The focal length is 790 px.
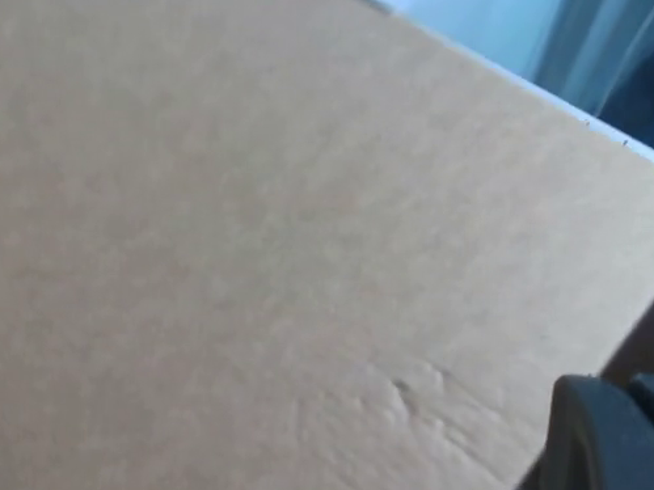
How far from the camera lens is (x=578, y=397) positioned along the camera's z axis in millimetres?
104

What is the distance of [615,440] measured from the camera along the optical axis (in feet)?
0.30

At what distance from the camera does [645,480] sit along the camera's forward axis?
81mm

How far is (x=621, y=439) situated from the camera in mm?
91

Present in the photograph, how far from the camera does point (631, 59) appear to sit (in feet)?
7.35

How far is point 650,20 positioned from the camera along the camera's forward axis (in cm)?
219.2

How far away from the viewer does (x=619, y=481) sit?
80mm
